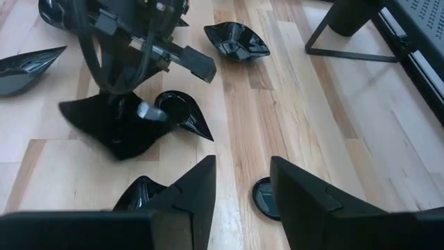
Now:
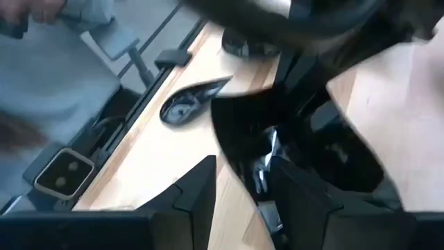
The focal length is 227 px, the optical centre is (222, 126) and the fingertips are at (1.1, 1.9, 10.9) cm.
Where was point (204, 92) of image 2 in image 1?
[38, 61]
